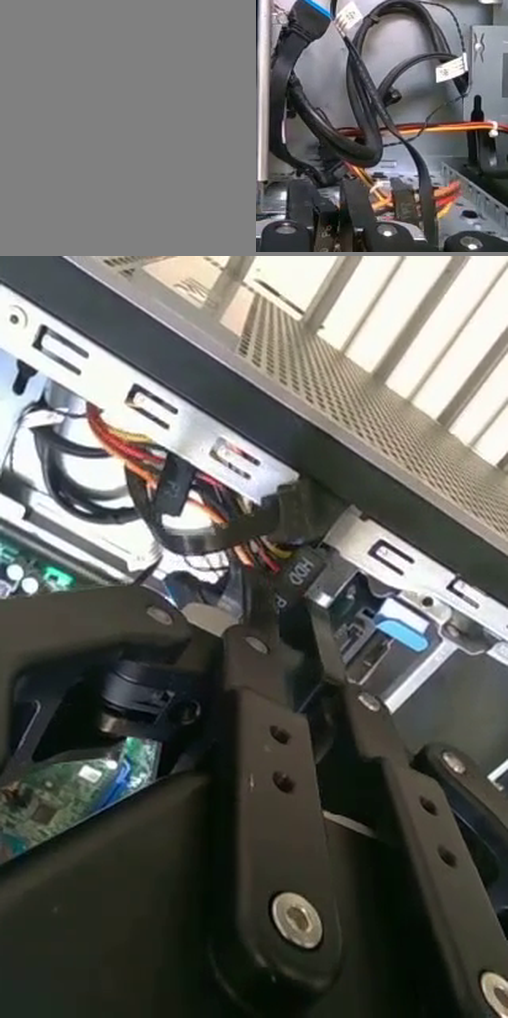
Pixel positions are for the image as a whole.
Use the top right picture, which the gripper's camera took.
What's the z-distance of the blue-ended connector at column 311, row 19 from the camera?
27.2 cm.
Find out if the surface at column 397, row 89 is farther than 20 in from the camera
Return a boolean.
False
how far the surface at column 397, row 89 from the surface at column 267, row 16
17.2 cm.
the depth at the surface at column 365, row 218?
14.1 cm.
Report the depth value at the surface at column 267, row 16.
18.8 cm.
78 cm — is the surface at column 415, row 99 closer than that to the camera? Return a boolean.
True
